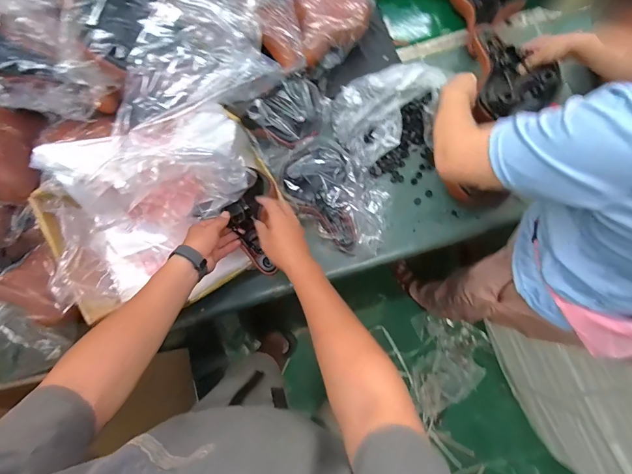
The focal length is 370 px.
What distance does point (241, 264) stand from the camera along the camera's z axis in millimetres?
792

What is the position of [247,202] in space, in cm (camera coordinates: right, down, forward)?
(-14.0, -7.1, 74.6)

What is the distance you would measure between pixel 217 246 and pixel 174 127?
229 millimetres

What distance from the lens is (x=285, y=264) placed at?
2.016 feet

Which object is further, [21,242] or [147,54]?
[21,242]

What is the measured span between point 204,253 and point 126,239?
0.920ft

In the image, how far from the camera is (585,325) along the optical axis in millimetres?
646

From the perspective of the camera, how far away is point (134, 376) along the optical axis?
0.49m

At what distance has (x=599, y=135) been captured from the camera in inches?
16.80

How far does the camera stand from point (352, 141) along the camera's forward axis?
896 mm

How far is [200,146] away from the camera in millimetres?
618

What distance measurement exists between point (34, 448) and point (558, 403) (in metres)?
1.32

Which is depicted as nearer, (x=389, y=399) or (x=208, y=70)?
(x=389, y=399)

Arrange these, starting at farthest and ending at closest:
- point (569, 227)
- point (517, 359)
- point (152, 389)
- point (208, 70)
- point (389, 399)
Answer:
1. point (517, 359)
2. point (152, 389)
3. point (208, 70)
4. point (569, 227)
5. point (389, 399)

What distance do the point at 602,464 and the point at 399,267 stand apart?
0.85 meters

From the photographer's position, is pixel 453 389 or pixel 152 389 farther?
pixel 453 389

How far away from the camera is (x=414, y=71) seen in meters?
0.90

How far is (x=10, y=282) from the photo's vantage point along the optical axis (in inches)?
31.09

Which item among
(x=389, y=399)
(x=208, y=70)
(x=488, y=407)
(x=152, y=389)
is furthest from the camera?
(x=488, y=407)

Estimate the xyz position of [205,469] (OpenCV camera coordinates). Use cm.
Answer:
(-9.3, 19.6, 30.9)

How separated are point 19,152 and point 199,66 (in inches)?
14.87

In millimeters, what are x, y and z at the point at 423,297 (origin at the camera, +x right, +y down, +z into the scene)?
(410, 229, 1392)

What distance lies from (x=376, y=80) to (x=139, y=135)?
58.1cm
